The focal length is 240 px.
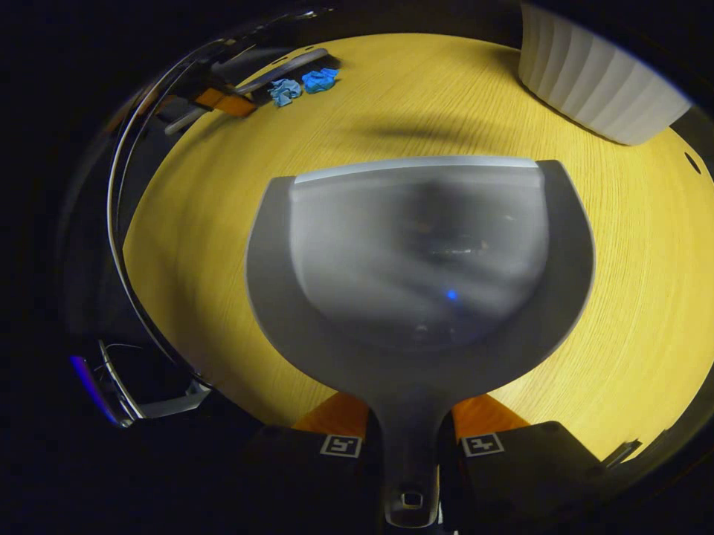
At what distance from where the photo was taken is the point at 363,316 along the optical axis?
0.495 feet

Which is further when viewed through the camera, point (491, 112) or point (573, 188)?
point (491, 112)

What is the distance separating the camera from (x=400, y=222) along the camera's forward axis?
0.149m

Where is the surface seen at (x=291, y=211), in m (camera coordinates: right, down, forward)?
(-0.051, -0.047, 0.172)

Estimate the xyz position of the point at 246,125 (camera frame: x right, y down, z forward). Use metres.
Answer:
(-0.154, -0.201, 0.229)

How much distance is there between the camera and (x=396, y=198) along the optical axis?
5.93 inches

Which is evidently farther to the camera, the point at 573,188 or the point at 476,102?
the point at 476,102

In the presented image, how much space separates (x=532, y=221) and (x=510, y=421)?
13.6 cm

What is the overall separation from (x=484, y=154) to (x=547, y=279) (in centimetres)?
11.1

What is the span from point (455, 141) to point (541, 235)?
10.3 cm

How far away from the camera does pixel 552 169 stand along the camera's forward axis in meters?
0.107

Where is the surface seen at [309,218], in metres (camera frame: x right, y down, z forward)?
(-0.036, -0.040, 0.169)

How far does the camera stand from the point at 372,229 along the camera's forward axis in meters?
0.155

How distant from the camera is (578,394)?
87mm

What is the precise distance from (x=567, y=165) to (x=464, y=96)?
4.72 inches

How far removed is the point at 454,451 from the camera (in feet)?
0.178

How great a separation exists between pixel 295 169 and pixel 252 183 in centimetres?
4.8

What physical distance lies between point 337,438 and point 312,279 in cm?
11.8

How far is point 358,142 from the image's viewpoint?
171 millimetres

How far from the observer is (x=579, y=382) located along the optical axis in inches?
3.53
